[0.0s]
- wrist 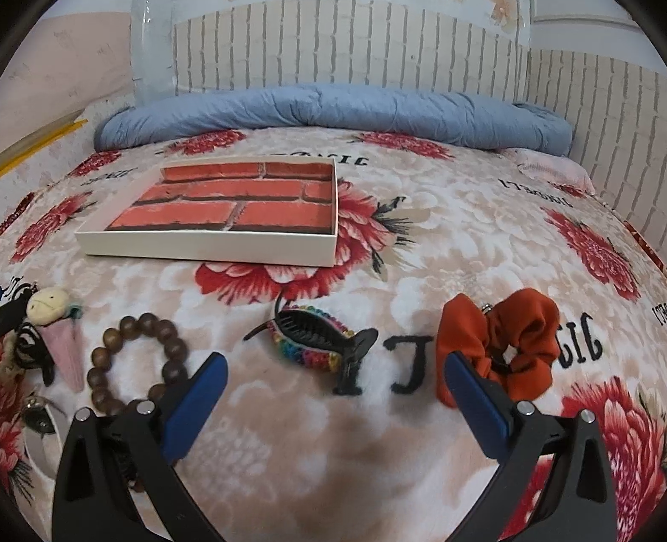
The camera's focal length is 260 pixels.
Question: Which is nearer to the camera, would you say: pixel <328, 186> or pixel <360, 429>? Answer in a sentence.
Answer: In the comparison between pixel <328, 186> and pixel <360, 429>, the closer to the camera is pixel <360, 429>.

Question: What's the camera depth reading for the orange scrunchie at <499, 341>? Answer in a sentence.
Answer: The orange scrunchie at <499, 341> appears at a camera distance of 0.137 metres.

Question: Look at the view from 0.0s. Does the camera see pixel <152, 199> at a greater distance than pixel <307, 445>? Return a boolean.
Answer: true

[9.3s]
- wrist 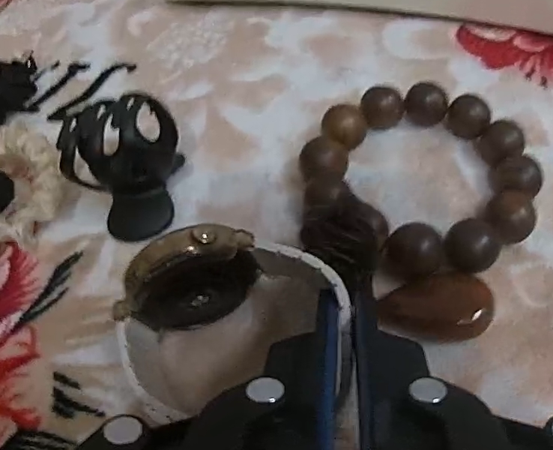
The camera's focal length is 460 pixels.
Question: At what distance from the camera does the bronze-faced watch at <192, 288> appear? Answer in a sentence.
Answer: Relative to the camera, the bronze-faced watch at <192, 288> sits at a depth of 0.131 metres.

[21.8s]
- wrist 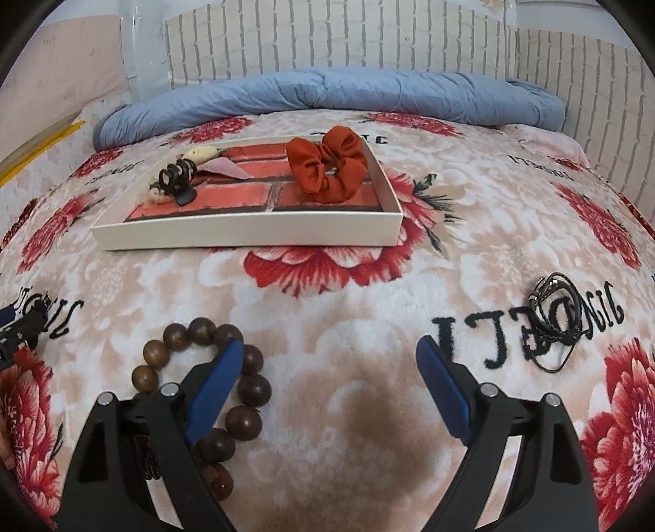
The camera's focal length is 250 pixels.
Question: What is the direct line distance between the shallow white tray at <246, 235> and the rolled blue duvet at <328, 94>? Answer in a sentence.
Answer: Measured in 3D, the distance from the shallow white tray at <246, 235> to the rolled blue duvet at <328, 94> is 0.680 metres.

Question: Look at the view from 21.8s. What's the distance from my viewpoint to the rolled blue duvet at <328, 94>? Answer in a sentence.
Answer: The range from the camera to the rolled blue duvet at <328, 94> is 0.646 metres.

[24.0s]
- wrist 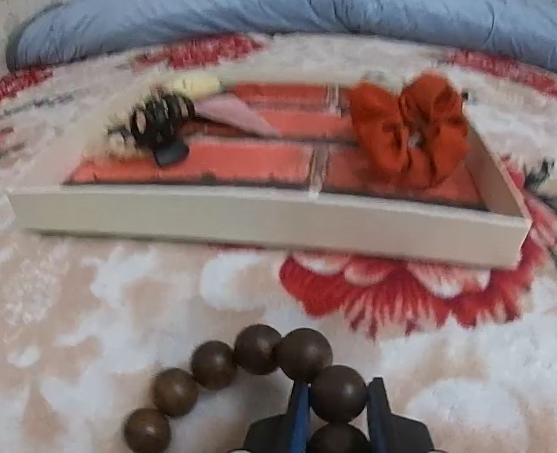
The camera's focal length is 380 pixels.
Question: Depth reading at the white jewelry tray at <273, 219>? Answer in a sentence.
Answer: The range from the camera to the white jewelry tray at <273, 219> is 0.195 metres.

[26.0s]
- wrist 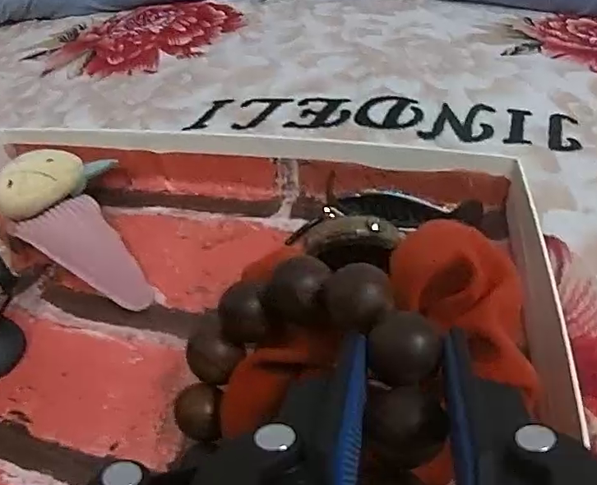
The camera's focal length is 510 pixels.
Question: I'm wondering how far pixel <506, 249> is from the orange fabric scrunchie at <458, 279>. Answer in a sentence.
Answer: The direct distance between the orange fabric scrunchie at <458, 279> and pixel <506, 249> works out to 0.116 metres.

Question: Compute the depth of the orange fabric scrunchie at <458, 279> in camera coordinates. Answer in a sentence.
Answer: Relative to the camera, the orange fabric scrunchie at <458, 279> sits at a depth of 0.122 metres.

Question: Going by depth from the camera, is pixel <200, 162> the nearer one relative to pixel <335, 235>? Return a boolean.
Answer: false

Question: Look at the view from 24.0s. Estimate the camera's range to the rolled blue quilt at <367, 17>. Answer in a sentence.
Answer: The rolled blue quilt at <367, 17> lies at roughly 0.691 metres from the camera.

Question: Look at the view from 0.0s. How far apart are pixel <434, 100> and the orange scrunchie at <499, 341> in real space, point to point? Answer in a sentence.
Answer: The direct distance between pixel <434, 100> and the orange scrunchie at <499, 341> works out to 0.887 metres.

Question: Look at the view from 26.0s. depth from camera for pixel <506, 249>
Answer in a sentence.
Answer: The depth of pixel <506, 249> is 0.223 metres.

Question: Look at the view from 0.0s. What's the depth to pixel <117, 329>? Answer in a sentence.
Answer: As far as I can tell, pixel <117, 329> is 0.164 metres from the camera.

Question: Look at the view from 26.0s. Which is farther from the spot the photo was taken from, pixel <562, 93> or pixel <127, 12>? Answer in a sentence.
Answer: Out of pixel <562, 93> and pixel <127, 12>, the one further from the camera is pixel <127, 12>.

